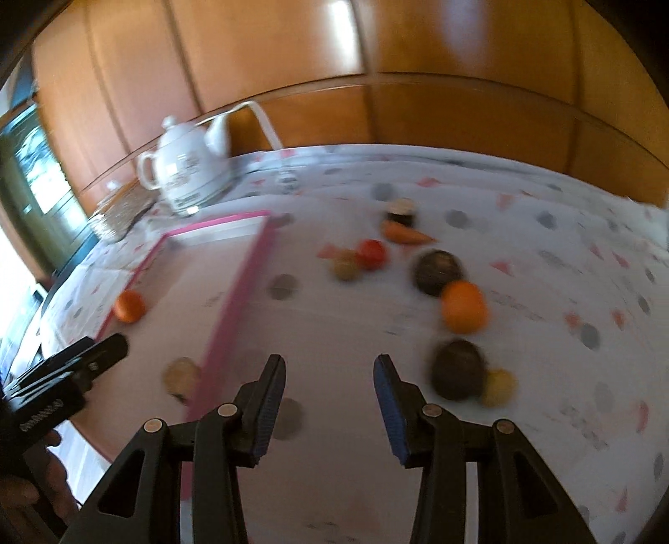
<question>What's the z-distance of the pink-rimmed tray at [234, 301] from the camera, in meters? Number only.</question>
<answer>0.211</answer>
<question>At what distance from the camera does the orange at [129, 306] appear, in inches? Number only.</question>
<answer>9.2</answer>
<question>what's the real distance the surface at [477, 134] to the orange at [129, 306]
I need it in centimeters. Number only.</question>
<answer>57.8</answer>
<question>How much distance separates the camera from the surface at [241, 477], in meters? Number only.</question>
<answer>0.133</answer>
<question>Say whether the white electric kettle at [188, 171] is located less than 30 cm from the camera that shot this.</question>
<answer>No</answer>
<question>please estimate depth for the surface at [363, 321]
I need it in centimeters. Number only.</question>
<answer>20.5</answer>
